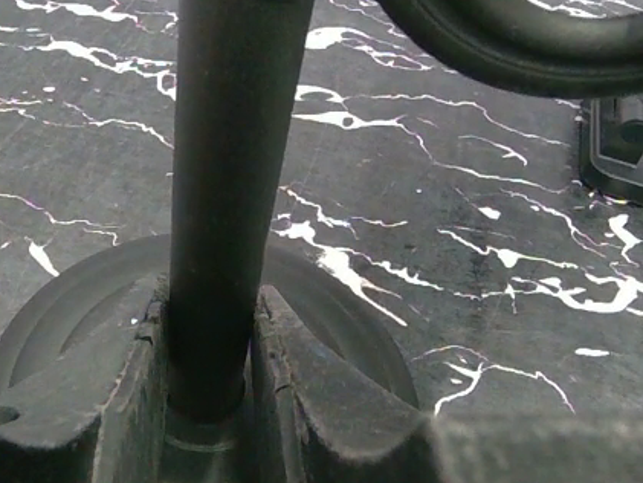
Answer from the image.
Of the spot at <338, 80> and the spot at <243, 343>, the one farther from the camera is the spot at <338, 80>.
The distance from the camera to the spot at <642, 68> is 7cm.
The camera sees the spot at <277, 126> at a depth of 9cm.
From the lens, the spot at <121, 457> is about 7cm away.
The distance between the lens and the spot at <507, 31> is 7cm.
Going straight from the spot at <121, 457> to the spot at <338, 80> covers 24cm.
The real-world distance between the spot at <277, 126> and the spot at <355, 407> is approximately 4cm.
